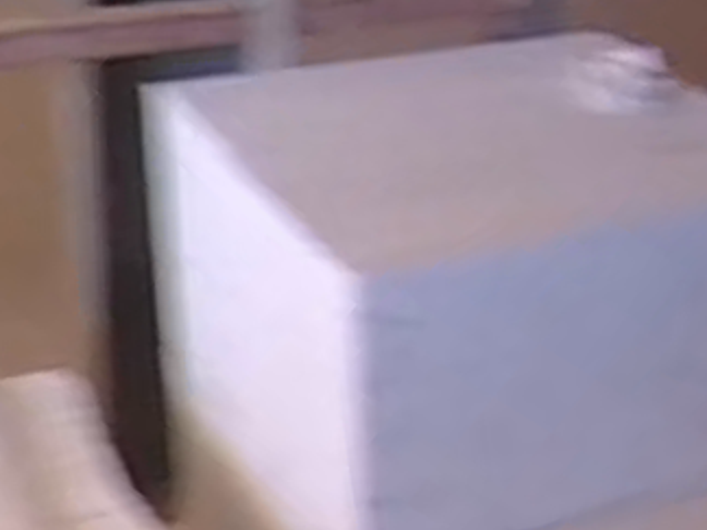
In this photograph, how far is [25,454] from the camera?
1295mm

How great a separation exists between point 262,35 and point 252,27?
0.01 metres

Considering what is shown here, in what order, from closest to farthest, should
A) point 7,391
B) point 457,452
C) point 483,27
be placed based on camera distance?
point 457,452, point 7,391, point 483,27

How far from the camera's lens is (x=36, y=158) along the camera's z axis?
2499 millimetres

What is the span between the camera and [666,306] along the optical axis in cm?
137.0

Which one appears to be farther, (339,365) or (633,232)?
(633,232)

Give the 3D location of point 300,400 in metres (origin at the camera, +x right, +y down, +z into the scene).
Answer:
(-0.051, 0.130, 1.274)

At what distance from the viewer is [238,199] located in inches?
52.24

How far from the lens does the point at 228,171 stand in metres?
1.33

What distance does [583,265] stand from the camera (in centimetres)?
130.1

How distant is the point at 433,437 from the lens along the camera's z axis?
4.077 ft

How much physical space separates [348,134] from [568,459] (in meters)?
0.41

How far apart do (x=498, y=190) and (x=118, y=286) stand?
69.1cm

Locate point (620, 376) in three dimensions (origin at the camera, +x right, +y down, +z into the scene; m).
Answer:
(0.277, 0.115, 1.377)

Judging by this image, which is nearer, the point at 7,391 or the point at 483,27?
the point at 7,391

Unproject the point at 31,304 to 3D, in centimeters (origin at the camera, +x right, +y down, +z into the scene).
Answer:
(-63.8, 7.8, 264.1)

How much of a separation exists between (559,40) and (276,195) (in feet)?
1.52

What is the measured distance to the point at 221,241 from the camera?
54.50 inches

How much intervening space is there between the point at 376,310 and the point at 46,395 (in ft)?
1.42

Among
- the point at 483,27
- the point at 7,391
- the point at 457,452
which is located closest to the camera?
the point at 457,452

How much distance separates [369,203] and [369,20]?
0.42m

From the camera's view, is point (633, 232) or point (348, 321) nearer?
point (348, 321)

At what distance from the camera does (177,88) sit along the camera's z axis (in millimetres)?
1400
